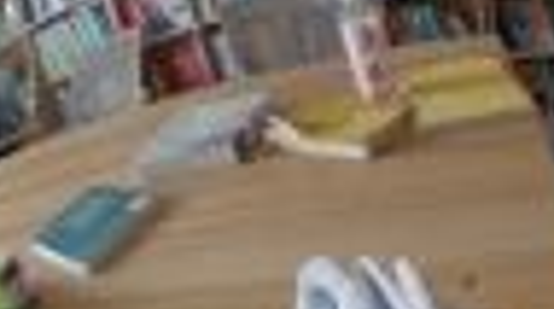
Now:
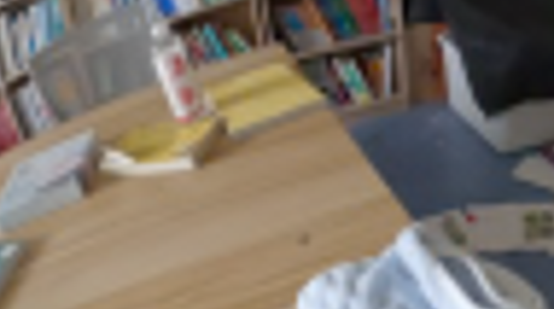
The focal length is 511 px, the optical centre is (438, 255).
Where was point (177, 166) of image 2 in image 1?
[348, 152]
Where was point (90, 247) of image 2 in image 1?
[226, 224]
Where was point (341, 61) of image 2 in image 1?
out of view
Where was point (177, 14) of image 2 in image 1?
out of view
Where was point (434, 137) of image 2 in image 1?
out of view
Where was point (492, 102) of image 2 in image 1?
out of view
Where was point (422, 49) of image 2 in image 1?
out of view
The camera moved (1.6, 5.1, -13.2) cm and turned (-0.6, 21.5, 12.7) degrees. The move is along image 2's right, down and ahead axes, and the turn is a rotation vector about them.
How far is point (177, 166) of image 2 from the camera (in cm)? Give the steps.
Same point in image 1: (348, 152)
Lens distortion: too large to triangulate
Estimated depth ≈ 73.7 cm
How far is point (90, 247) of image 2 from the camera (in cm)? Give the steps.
Same point in image 1: (226, 224)
Lens distortion: too large to triangulate
Estimated depth ≈ 61.6 cm
